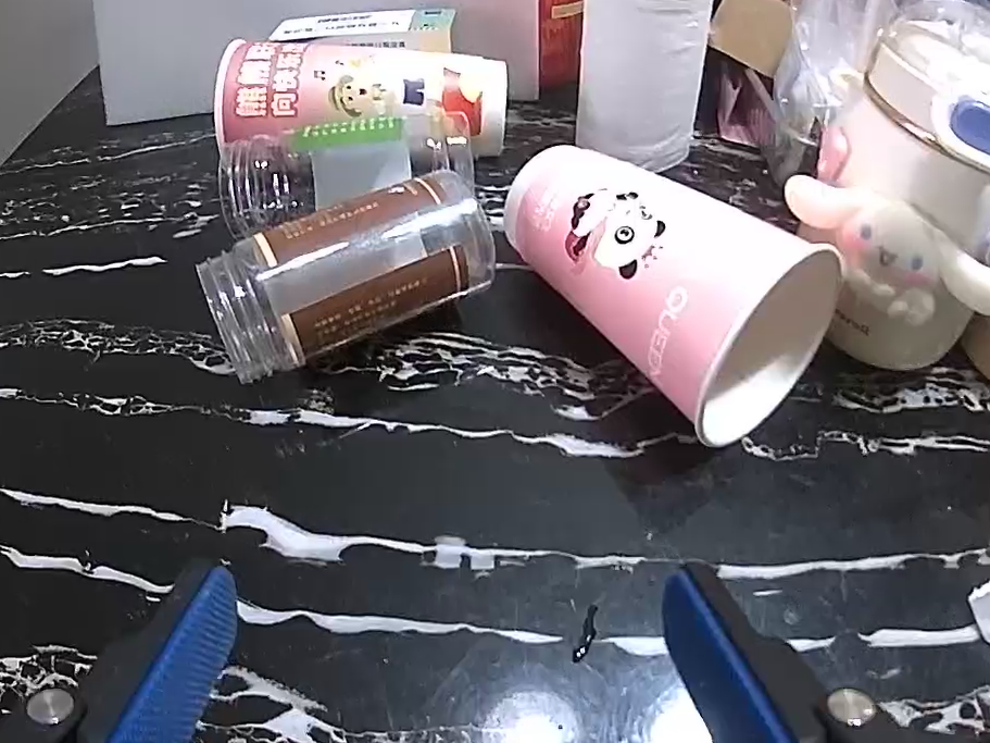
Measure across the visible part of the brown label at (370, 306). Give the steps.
Actual span ≈ 7.7 cm
Edges: (293, 338), (465, 268)
Span in pixels = sqrt((465 - 293)^2 + (338 - 268)^2) = 186 px
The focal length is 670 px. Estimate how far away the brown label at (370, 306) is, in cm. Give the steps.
Distance = focal length * actual span / span in pixels = 670 * 7.7 / 186 = 27.7 cm
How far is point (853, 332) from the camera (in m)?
0.261
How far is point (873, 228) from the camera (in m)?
0.212
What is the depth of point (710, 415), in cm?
25.1
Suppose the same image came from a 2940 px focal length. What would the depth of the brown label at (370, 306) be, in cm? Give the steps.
Distance = focal length * actual span / span in pixels = 2940 * 7.7 / 186 = 121.7 cm
